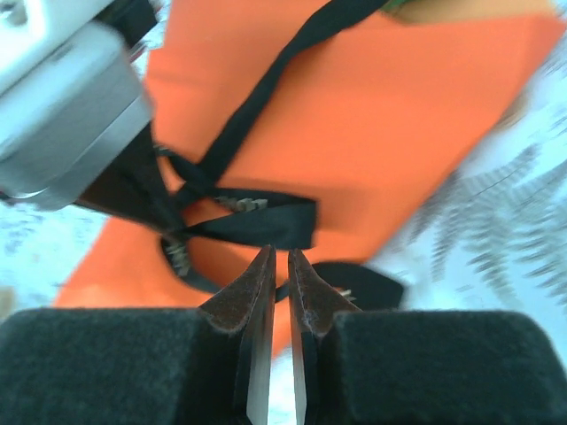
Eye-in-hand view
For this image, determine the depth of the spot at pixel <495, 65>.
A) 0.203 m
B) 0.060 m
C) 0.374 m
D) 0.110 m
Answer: A
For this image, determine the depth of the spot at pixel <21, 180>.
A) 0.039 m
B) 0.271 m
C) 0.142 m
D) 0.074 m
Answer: D
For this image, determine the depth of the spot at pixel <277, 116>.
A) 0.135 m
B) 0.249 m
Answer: B
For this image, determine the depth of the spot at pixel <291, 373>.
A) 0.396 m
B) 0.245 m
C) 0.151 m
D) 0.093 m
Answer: B
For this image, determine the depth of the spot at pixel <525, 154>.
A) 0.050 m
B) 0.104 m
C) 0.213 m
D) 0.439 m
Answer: C
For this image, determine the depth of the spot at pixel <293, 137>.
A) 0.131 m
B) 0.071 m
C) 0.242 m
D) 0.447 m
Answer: C
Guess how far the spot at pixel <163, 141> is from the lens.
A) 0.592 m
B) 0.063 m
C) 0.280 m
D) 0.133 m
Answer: C
